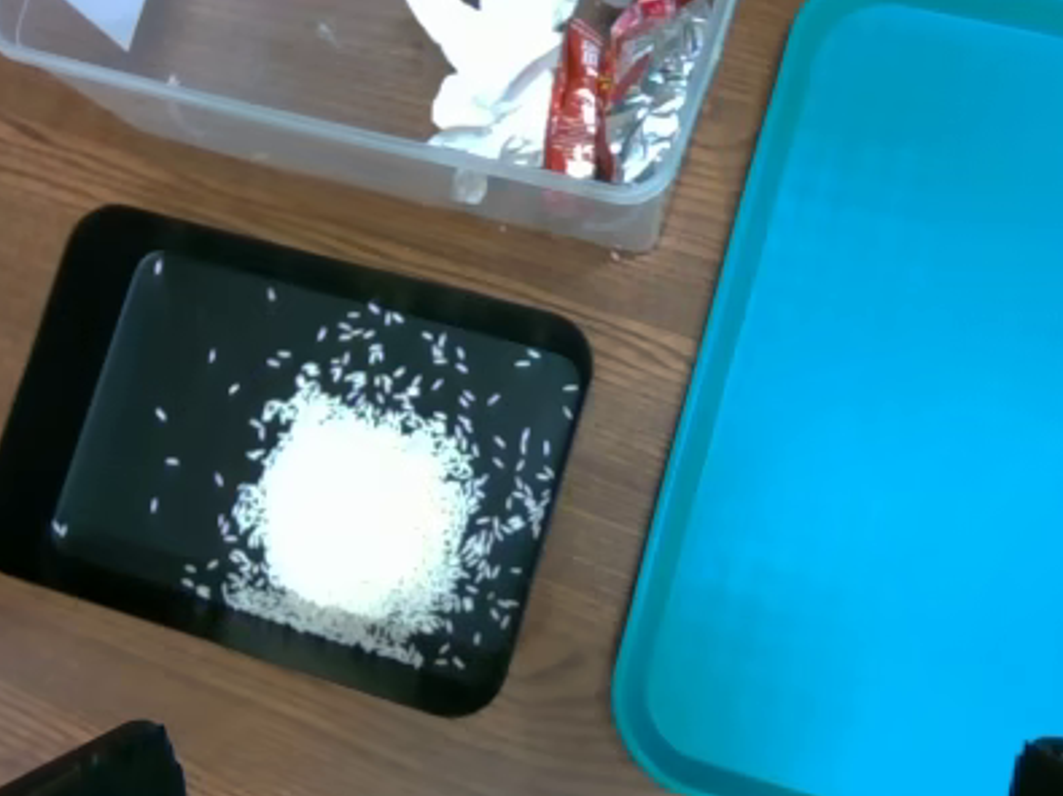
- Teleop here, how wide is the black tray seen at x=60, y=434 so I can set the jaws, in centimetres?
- Roughly 26.7 centimetres.
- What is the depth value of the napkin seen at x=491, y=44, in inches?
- Roughly 16.1 inches.
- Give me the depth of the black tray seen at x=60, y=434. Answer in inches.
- Roughly 17.4 inches.
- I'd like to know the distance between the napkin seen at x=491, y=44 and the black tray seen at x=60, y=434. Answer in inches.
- Roughly 11.4 inches.
